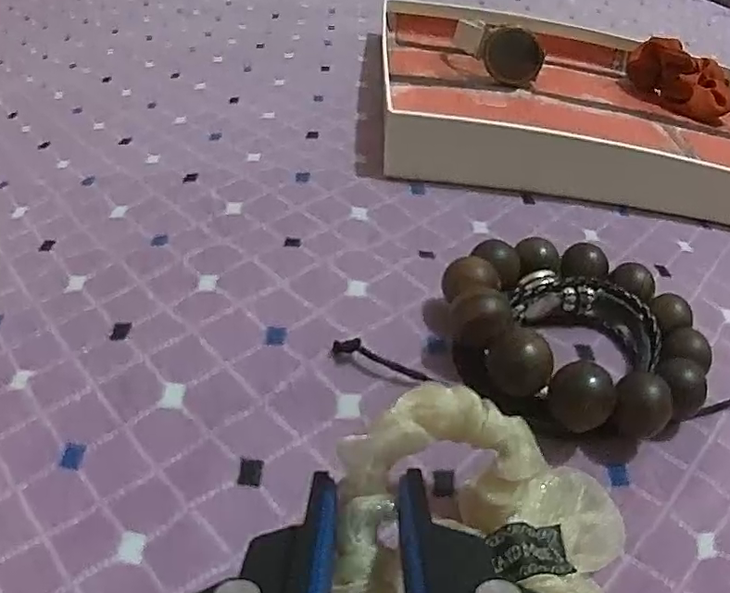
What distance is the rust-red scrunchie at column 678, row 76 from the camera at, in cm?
37.2 cm
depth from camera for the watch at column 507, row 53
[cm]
35.7 cm
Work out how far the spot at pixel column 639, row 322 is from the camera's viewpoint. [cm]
18.4 cm
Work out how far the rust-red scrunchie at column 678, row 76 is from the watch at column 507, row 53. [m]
0.146 m
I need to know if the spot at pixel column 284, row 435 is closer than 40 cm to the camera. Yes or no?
yes
